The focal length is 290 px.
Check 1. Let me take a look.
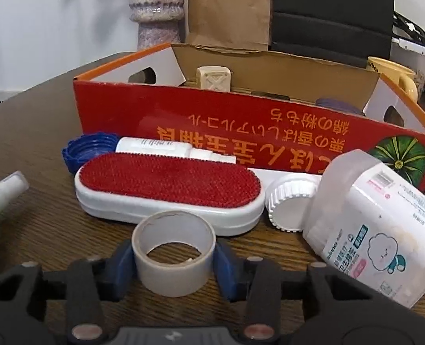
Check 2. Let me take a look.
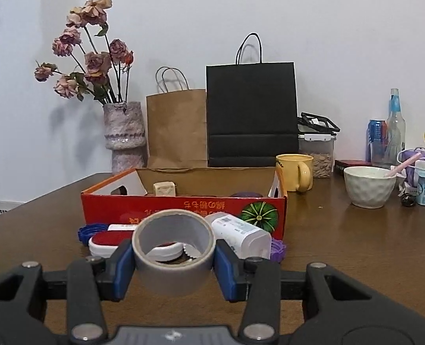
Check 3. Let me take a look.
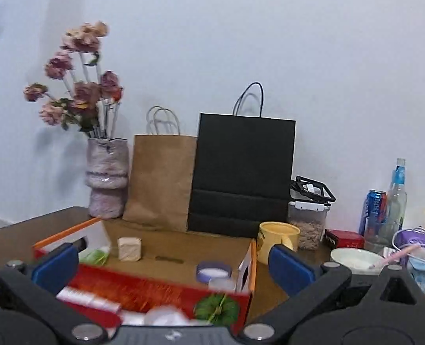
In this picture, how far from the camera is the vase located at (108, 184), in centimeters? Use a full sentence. The photo places the vase located at (108, 184) at a depth of 82.0 centimeters.
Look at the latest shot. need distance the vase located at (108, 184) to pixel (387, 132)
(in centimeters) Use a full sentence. Pixel (387, 132) lies at a distance from the vase located at (108, 184) of about 84.8 centimeters.
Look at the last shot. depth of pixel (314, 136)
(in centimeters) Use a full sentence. The depth of pixel (314, 136) is 80.6 centimeters.
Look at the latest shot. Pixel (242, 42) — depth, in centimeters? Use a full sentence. Pixel (242, 42) lies at roughly 82.1 centimeters from the camera.
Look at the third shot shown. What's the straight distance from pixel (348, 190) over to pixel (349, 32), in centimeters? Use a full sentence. As the crow flies, pixel (348, 190) to pixel (349, 32) is 47.9 centimeters.
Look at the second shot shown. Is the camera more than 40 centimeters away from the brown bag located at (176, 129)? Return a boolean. True
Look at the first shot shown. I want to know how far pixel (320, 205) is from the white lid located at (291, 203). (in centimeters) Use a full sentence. The real-world distance between pixel (320, 205) and the white lid located at (291, 203) is approximately 2.2 centimeters.
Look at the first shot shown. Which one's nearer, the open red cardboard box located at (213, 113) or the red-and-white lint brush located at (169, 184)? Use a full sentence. Of the open red cardboard box located at (213, 113) and the red-and-white lint brush located at (169, 184), the camera is closer to the red-and-white lint brush.
